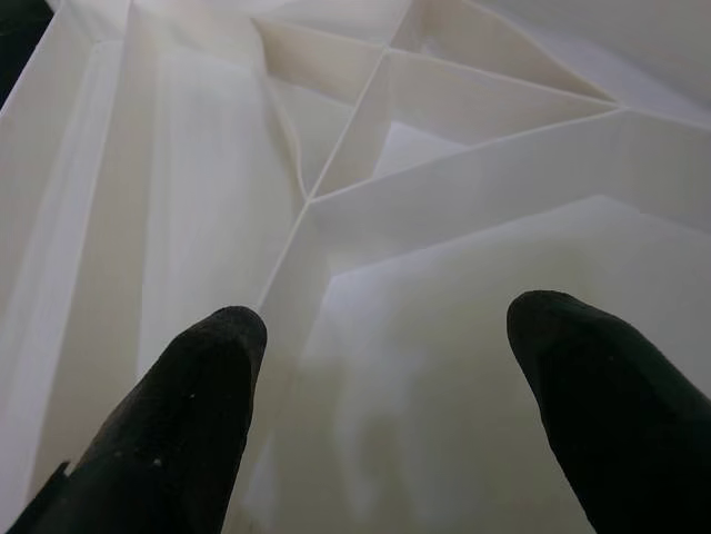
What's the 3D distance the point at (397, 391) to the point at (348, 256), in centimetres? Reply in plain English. The distance is about 6.0 cm.
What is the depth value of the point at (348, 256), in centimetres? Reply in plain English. Its depth is about 17.8 cm.
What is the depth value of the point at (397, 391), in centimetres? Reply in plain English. Close to 14.0 cm.
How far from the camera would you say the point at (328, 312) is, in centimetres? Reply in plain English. 16.8 cm.
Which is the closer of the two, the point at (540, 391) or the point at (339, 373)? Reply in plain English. The point at (540, 391), I think.
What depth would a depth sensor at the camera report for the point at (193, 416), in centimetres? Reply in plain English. Roughly 6.6 cm from the viewpoint.
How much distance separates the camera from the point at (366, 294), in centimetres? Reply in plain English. The point at (366, 294) sits about 16.5 cm away.
